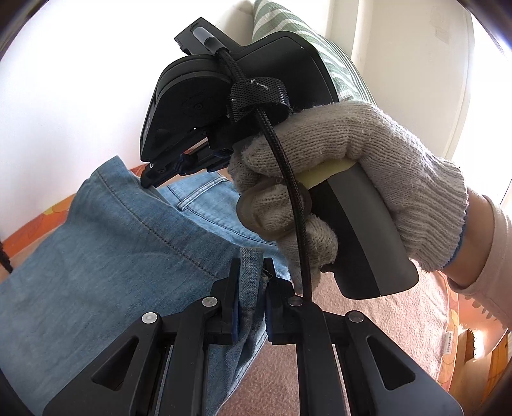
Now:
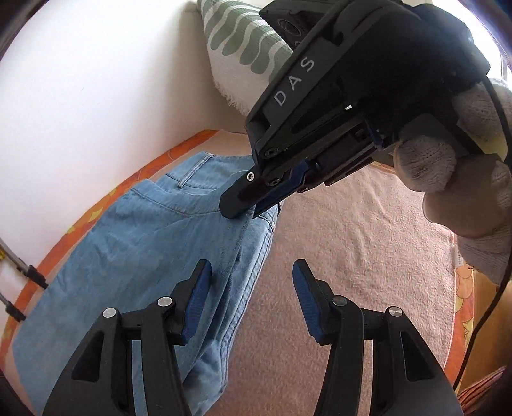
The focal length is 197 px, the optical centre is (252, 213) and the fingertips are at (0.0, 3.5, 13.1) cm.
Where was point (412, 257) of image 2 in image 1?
[409, 343]
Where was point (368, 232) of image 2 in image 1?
[375, 314]
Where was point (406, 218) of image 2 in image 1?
[411, 300]
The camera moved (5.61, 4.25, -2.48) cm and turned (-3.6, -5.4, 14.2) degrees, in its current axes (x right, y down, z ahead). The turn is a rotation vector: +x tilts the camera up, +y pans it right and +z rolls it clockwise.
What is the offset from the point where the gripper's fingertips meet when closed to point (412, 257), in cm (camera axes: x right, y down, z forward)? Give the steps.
Match in image 1: (409, 343)
Lens distortion: too large to triangulate
Estimated depth ≈ 14.6 cm
Right of the camera ≈ 16.1 cm
Down from the camera ≈ 4.4 cm
From the fingertips = (right, down, depth) - fingertips = (16.1, 4.4, 14.6) - (0.0, 3.5, 13.1) = (16.1, 0.9, 1.5) cm
Between the fingers? no
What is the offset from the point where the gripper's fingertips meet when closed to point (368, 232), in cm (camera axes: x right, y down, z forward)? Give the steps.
Match in image 1: (375, 314)
Lens distortion: too large to triangulate
Estimated depth ≈ 17.8 cm
Right of the camera ≈ 12.0 cm
Down from the camera ≈ 1.9 cm
From the fingertips = (right, down, depth) - fingertips = (12.0, 1.9, 17.8) - (0.0, 3.5, 13.1) = (12.0, -1.6, 4.7) cm
Between the fingers? no
